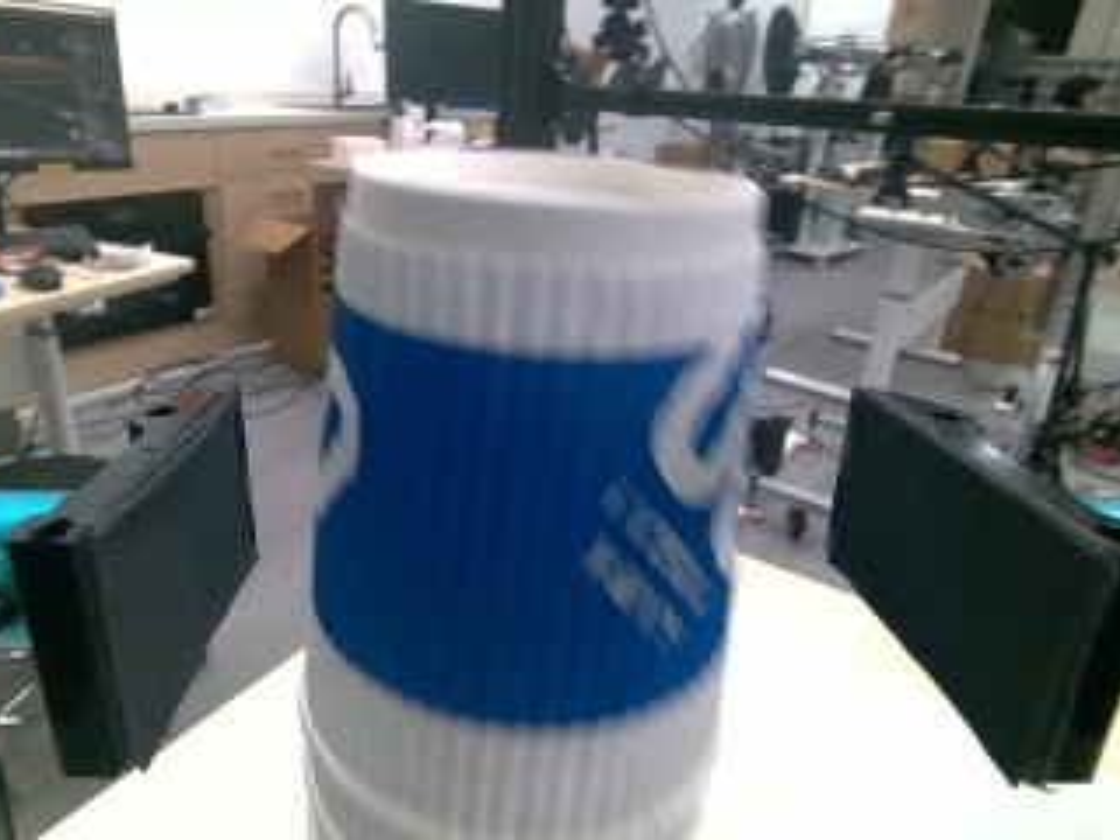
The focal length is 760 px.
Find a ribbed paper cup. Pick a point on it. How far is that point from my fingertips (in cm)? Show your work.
Where the fingertips would meet: at (537, 468), depth ≈ 11.4 cm
Ribbed paper cup: at (540, 365), depth ≈ 8.4 cm
Ahead = object depth - fingertip depth = 8.4 - 11.4 = -3.0 cm
Right of the fingertips ≈ -0.2 cm
Down from the fingertips ≈ -1.3 cm
Total distance = √(ahead² + right² + down²) = √((-3.0)² + (-0.2)² + (-1.3)²) = 3.3 cm
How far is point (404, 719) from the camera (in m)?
0.103
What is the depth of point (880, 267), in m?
4.422
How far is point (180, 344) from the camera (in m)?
2.685
